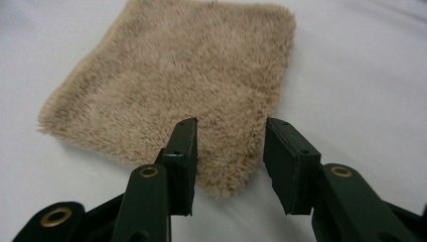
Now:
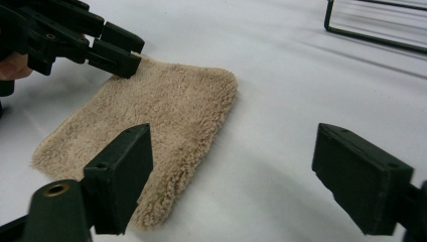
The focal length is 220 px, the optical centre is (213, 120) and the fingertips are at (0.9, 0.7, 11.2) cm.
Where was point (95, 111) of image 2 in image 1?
[114, 58]
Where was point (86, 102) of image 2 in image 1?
[96, 47]
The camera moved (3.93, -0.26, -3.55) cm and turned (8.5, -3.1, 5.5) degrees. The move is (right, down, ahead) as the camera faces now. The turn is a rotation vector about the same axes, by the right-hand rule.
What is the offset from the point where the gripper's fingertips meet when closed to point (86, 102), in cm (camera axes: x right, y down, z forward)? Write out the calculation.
Same point in image 1: (96, 47)
Lens distortion: small
Corrected for the turn = (96, 47) rotated by (-8.5, 3.1, -5.5) degrees = (110, 93)
Disparity in x = 110 - 86 = 24 px
Pixels from centre = 110 - 213 = -103 px
Depth = (focal length * move right - pixels from centre * move ahead) / disparity = (220 * 3.93 - (-103) * (-3.55)) / 24 = (864.6 - 365.65) / 24 = 498.95 / 24 = 20.8 cm
Right of the camera = (x - centre x) * depth / focal length = (86 - 213) * 20.8 / 220 = -12.0 cm
Down from the camera = (y - centre y) * depth / focal length = (102 - 120) * 20.8 / 220 = -1.7 cm
From the fingertips = (right, down, depth) - fingertips = (-12.0, -1.7, 20.8) - (0.9, 0.7, 11.2) = (-12.9, -2.4, 9.6) cm
Between the fingers? no
